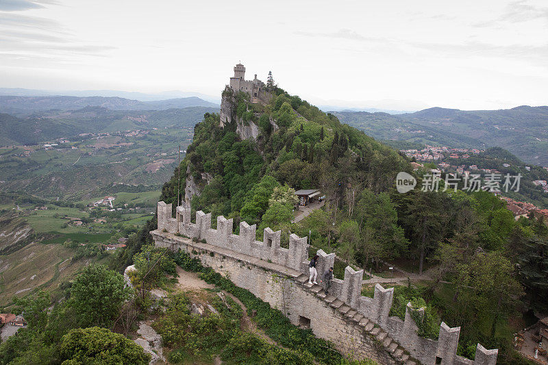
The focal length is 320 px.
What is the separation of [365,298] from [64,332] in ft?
37.3

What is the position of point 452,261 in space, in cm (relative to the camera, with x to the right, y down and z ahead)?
(1045, 465, 1903)

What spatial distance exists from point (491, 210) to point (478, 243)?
7.85m

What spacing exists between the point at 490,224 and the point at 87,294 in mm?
29051

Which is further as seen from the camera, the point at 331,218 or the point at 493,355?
the point at 331,218

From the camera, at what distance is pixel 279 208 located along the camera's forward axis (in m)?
26.1

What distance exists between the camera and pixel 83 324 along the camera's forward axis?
1175 cm

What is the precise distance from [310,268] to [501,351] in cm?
1000

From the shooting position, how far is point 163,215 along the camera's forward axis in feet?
63.3

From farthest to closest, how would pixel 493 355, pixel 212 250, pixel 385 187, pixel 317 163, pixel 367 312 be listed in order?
pixel 317 163
pixel 385 187
pixel 212 250
pixel 367 312
pixel 493 355

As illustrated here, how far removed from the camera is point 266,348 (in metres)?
13.0

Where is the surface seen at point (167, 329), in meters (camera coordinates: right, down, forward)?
(-4.25, 5.87, 12.95)

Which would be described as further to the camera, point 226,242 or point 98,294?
point 226,242

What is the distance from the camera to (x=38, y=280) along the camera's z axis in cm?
7319

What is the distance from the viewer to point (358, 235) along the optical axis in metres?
22.7

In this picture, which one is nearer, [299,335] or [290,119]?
[299,335]

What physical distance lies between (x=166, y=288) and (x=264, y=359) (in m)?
5.87

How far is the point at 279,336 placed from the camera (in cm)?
1455

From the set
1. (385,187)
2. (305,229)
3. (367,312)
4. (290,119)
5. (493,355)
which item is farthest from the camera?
(290,119)

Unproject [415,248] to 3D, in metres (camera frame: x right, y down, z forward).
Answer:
(10.80, 5.07, 24.81)

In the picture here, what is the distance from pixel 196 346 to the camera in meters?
12.8

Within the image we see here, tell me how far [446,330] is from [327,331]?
15.7 ft

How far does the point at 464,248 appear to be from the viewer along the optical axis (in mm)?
19359
